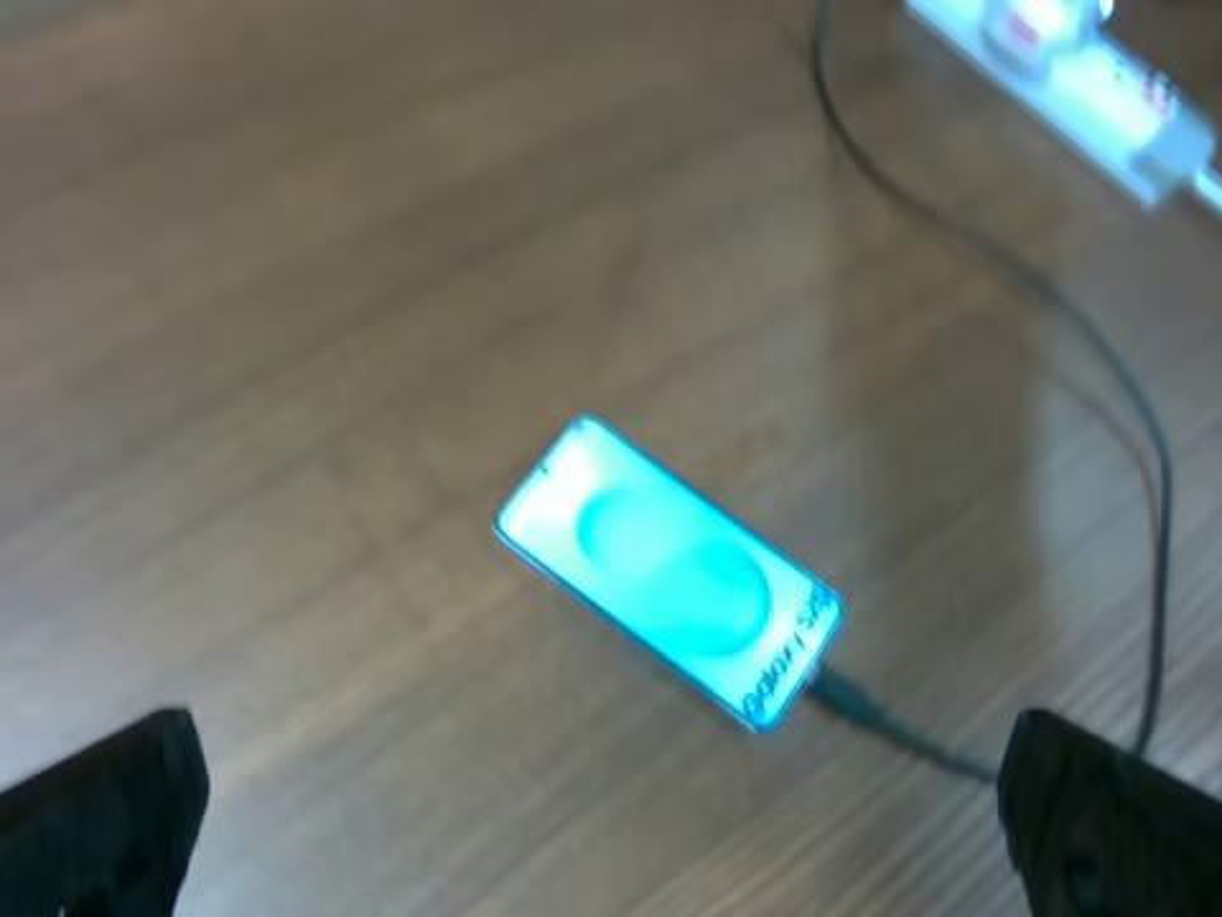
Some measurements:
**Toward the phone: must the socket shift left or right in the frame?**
left

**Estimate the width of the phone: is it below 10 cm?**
Yes

